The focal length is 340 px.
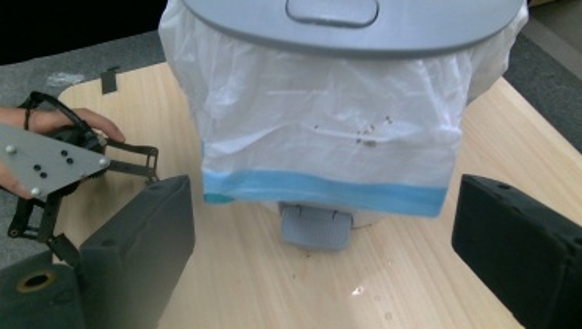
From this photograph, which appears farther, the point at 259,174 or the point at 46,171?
the point at 46,171

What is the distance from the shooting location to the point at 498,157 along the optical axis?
1.318ft

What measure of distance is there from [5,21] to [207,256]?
1321mm

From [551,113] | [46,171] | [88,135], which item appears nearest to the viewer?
[46,171]

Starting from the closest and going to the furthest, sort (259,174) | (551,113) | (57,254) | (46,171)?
1. (259,174)
2. (46,171)
3. (57,254)
4. (551,113)

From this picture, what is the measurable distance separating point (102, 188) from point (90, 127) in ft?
0.399

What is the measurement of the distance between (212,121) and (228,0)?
0.062 meters

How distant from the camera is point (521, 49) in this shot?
1471 millimetres

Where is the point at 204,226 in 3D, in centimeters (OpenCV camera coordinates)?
(-9.3, 6.7, 36.7)

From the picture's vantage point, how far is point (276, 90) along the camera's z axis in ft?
0.572

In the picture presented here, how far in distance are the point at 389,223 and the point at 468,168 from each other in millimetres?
122

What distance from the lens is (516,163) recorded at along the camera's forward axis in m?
0.396

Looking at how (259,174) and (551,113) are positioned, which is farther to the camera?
(551,113)

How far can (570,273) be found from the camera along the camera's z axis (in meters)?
0.060

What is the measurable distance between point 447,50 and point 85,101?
19.21 inches

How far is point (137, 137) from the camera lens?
440mm

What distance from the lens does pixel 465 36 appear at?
0.148m

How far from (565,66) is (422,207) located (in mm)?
1684

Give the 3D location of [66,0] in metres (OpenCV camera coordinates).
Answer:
(-0.759, -0.555, 1.160)

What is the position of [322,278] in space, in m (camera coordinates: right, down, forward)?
(0.031, 0.112, 0.332)

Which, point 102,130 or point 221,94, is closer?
point 221,94

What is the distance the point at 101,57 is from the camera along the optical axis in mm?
1529

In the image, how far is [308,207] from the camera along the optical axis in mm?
341
